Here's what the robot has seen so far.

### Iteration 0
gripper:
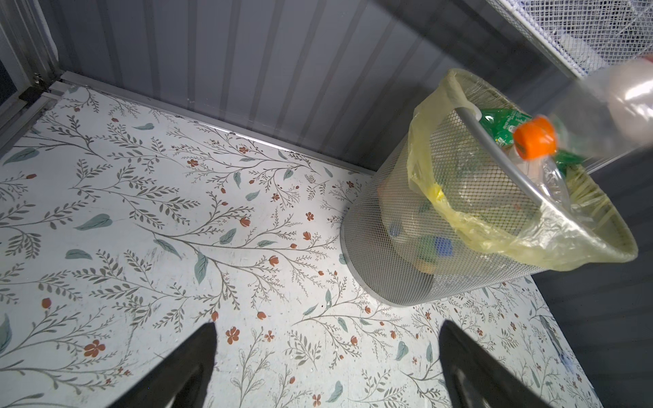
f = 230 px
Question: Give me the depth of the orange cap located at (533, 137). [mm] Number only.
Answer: 225

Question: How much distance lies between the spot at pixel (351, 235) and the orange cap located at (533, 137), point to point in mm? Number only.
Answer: 262


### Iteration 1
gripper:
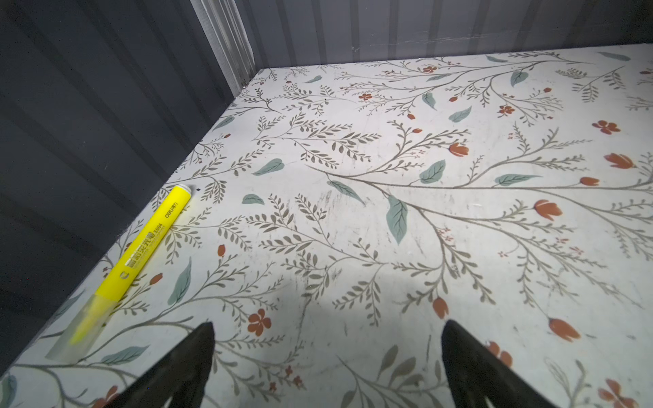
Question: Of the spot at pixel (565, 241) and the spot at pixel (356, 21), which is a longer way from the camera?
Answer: spot at pixel (356, 21)

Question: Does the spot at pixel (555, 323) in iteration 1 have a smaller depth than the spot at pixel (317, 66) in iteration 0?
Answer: yes

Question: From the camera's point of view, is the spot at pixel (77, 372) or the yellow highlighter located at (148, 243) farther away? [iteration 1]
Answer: yellow highlighter located at (148, 243)

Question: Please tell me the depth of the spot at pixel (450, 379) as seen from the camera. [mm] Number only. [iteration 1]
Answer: 88

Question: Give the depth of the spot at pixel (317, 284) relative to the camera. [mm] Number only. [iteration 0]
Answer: 364

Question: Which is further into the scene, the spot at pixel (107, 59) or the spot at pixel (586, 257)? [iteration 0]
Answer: spot at pixel (107, 59)

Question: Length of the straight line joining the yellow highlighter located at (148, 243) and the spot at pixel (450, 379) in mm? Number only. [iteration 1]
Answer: 213

